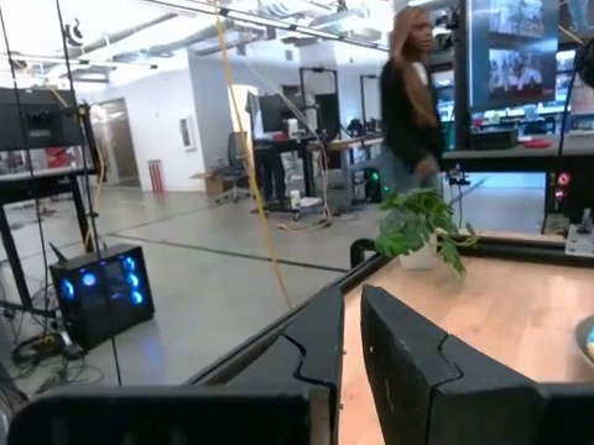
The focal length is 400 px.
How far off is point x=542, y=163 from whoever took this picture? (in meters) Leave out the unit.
1.014

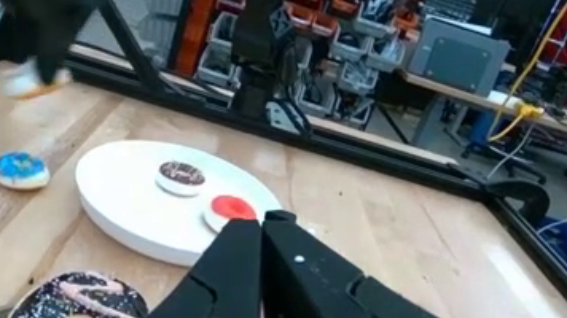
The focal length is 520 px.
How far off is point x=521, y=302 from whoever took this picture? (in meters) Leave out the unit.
0.538

